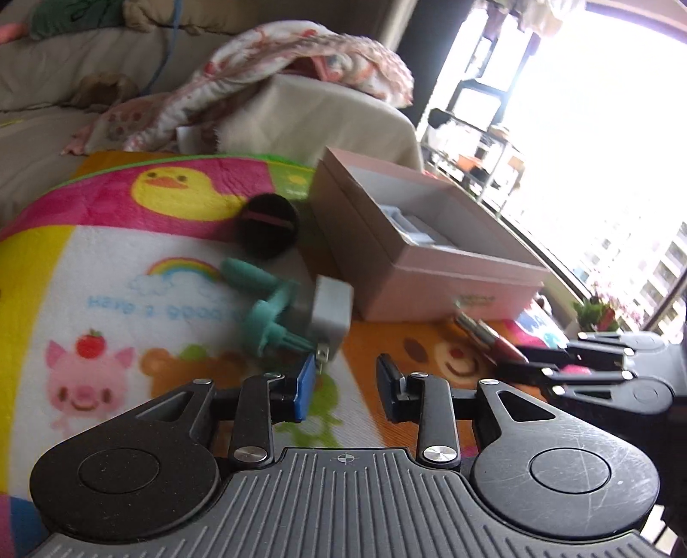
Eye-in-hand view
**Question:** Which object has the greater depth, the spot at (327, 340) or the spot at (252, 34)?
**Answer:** the spot at (252, 34)

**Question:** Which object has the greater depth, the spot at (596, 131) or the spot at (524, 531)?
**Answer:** the spot at (596, 131)

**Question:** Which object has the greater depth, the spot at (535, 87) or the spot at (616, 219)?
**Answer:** the spot at (535, 87)

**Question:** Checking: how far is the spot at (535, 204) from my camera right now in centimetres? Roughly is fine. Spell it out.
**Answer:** two hundred seventeen centimetres

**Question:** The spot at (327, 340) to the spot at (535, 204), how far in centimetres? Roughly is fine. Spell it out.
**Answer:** two hundred fifty-nine centimetres

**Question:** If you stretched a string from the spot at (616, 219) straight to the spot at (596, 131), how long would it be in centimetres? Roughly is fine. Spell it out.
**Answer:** sixty-eight centimetres

